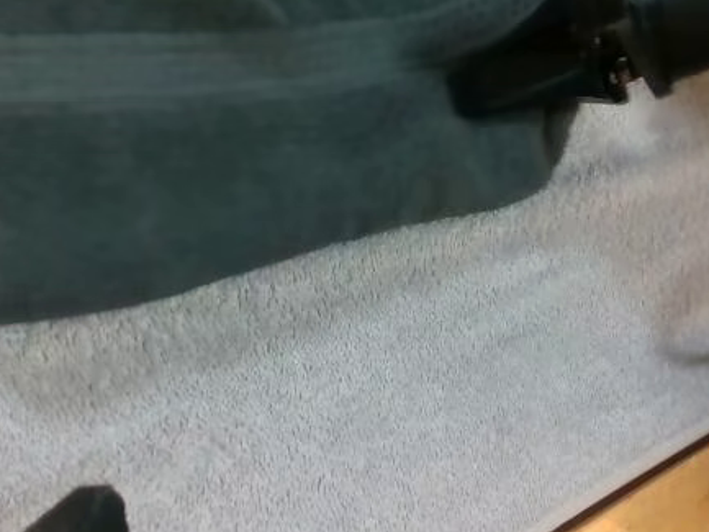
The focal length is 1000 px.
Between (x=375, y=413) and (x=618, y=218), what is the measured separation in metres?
0.18

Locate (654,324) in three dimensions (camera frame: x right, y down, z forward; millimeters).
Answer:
(150, 30, 497)

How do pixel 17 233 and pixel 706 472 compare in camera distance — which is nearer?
pixel 17 233

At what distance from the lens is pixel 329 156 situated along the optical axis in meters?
0.41

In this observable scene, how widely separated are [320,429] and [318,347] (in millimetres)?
32

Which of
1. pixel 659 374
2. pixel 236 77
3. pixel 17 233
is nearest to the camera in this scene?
pixel 17 233

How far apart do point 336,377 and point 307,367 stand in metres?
0.01

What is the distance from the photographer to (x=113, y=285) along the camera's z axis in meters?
0.35

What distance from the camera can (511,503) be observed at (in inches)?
16.79

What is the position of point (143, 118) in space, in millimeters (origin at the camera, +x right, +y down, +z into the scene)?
(-77, -54, 369)

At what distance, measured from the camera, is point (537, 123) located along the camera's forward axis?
0.47m

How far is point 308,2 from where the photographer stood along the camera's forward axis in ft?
1.37

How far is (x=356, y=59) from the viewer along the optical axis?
0.42m

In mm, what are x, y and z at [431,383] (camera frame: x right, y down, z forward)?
(32, 49, 416)

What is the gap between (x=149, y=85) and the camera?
0.37 meters

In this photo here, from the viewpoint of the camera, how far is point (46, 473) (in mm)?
327

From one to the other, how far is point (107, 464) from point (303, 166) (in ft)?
0.45

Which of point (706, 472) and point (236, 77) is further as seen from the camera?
point (706, 472)

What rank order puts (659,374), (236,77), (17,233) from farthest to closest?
(659,374)
(236,77)
(17,233)

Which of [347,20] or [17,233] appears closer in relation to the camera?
[17,233]

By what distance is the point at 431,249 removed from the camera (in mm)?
431

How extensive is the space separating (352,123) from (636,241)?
0.573 ft

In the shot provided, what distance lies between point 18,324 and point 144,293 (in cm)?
4.4
